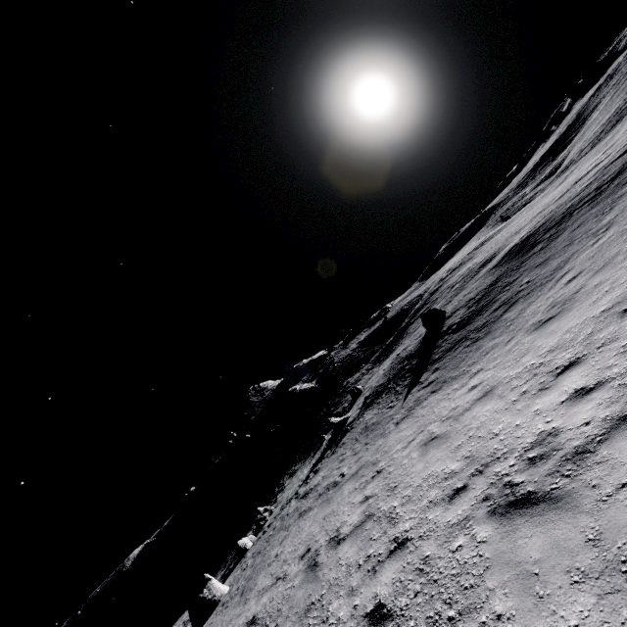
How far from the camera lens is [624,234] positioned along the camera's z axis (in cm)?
799

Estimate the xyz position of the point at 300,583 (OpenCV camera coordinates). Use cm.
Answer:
(-30, 622, 723)

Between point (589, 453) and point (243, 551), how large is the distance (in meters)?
22.0

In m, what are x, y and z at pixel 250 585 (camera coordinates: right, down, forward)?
(-2.19, 9.44, 10.88)

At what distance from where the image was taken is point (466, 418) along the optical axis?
7.00 metres

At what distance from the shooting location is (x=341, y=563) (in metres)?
6.27

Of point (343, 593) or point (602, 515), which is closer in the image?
point (602, 515)

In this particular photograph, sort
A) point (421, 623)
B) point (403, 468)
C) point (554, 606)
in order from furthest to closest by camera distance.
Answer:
point (403, 468) > point (421, 623) > point (554, 606)

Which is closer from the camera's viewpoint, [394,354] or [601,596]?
[601,596]

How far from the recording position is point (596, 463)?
3.23 m

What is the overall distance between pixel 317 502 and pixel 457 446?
26.2ft

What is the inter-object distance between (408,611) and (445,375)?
29.3ft

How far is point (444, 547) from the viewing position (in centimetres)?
414

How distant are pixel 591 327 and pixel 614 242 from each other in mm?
4190

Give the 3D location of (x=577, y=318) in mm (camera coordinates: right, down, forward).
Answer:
(5494, 112, 6523)

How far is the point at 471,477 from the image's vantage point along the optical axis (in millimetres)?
4945

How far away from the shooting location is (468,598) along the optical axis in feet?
10.5

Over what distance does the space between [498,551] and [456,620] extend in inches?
31.3

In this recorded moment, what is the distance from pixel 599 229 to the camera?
395 inches

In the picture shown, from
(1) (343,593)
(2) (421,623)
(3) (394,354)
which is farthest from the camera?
(3) (394,354)

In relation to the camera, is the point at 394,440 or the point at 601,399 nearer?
the point at 601,399

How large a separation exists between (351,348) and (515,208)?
29203mm

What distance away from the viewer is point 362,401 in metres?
22.6
